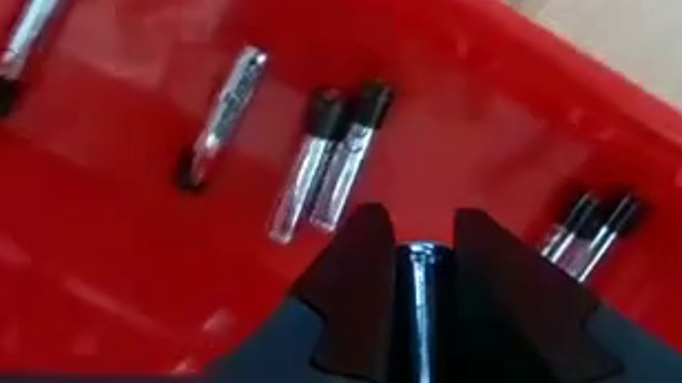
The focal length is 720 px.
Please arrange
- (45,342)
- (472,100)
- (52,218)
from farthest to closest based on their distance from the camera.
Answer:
1. (472,100)
2. (52,218)
3. (45,342)

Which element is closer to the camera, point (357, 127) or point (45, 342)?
point (45, 342)

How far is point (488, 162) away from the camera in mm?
198

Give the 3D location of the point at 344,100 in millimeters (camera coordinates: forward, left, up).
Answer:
(188, -1, 24)

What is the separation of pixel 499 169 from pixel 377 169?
0.111 feet

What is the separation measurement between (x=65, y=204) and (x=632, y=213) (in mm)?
149

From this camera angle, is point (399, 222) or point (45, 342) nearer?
point (45, 342)

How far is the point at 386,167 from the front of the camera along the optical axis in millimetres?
198

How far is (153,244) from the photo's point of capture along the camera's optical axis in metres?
0.19

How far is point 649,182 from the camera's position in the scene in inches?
7.72

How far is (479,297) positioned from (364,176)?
0.12 m

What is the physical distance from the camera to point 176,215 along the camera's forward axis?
199 millimetres

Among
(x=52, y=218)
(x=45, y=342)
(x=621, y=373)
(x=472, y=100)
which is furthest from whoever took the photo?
(x=472, y=100)

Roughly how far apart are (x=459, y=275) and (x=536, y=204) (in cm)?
11.6

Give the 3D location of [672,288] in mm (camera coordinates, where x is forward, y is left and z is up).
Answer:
(186, -84, -24)

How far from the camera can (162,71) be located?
0.613 feet

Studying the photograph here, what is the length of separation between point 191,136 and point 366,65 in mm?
51

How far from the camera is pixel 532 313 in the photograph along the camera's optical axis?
7.4 centimetres

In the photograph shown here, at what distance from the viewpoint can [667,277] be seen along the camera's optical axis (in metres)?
0.19

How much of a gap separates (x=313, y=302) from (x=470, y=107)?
0.13 m

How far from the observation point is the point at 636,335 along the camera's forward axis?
6.9cm

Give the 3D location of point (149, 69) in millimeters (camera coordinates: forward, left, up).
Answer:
(186, 51, 32)

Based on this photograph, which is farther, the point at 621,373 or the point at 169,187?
the point at 169,187
